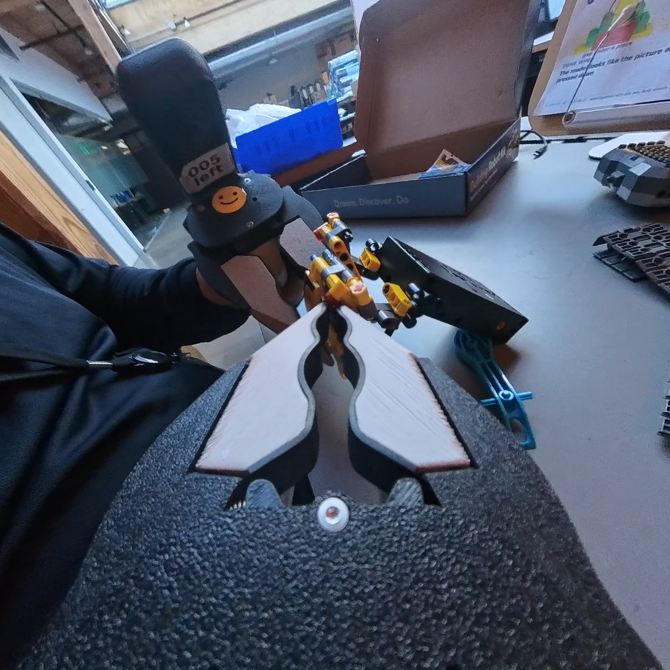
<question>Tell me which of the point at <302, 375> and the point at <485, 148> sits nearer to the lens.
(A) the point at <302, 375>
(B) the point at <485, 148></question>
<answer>(A)</answer>
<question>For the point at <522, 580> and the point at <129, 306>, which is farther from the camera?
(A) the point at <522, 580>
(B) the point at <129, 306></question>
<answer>(B)</answer>
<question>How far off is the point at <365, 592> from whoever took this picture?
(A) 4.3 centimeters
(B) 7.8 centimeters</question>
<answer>(A)</answer>
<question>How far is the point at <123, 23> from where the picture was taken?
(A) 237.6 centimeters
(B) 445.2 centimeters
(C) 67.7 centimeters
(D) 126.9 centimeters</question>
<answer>(B)</answer>
